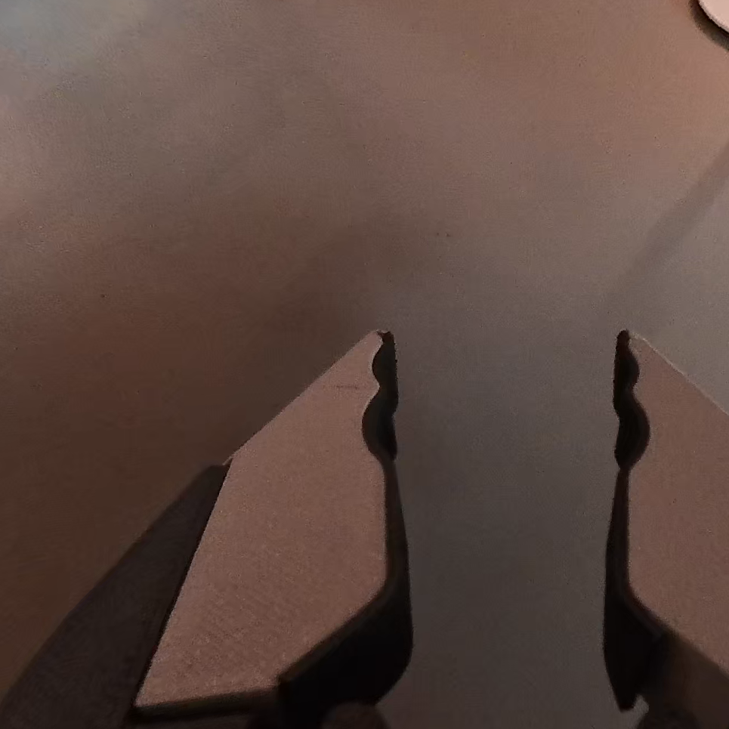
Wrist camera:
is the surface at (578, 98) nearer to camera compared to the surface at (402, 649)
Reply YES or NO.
NO.
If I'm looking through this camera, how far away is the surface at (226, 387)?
0.209 meters.
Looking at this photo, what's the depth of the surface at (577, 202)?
0.199 meters.
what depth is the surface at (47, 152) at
0.275 meters.
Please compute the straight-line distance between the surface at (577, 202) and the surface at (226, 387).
0.131 meters.
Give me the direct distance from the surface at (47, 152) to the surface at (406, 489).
0.199 meters.
